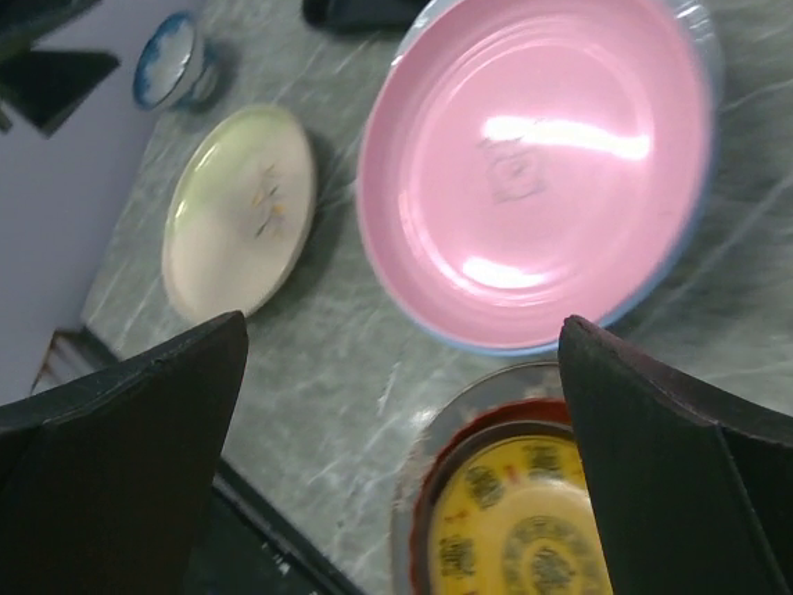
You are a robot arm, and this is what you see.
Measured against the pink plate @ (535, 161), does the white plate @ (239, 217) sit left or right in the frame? left
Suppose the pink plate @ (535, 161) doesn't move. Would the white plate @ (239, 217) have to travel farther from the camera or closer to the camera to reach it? closer
